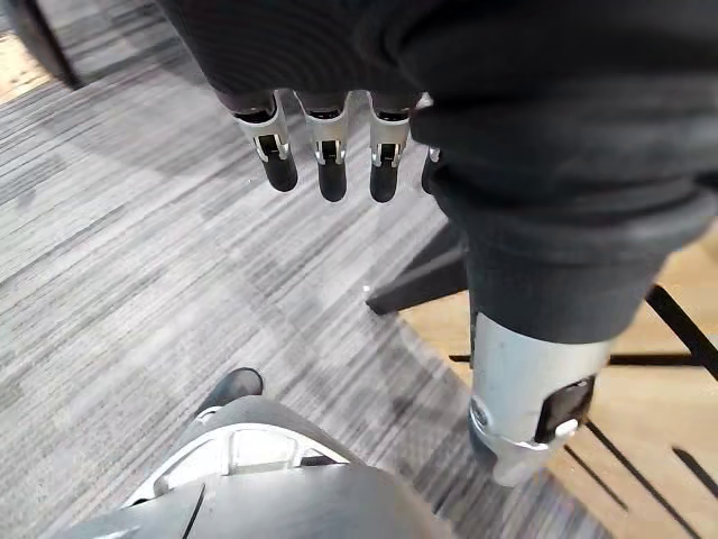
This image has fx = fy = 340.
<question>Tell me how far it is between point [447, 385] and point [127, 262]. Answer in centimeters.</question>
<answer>59.5 cm</answer>
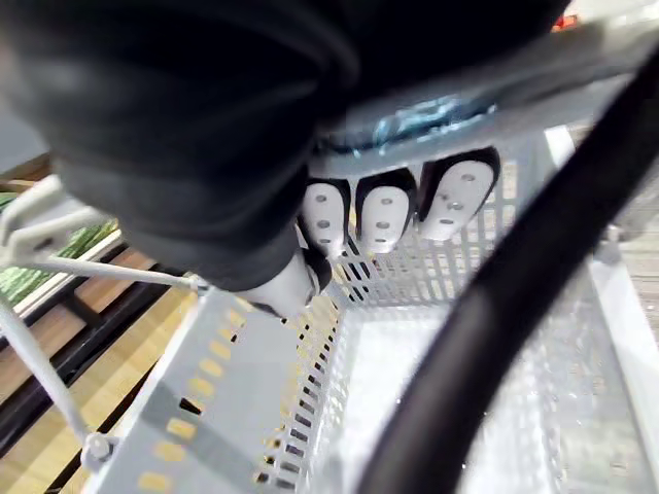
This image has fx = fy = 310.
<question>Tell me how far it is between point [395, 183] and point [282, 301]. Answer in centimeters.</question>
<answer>5.2 cm</answer>
